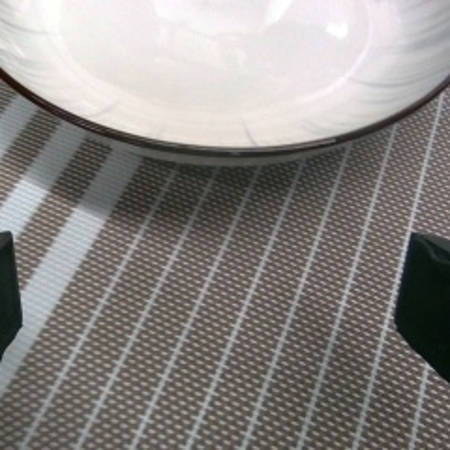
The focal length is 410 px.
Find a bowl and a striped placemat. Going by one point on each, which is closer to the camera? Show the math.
Bowl: pixel (216, 81), depth ≈ 15.0 cm
Striped placemat: pixel (207, 340), depth ≈ 11.5 cm
Comparison: 11.5 < 15.0
Answer: striped placemat
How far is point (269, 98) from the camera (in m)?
0.14
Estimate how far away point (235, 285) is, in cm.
12.1
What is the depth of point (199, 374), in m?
0.11
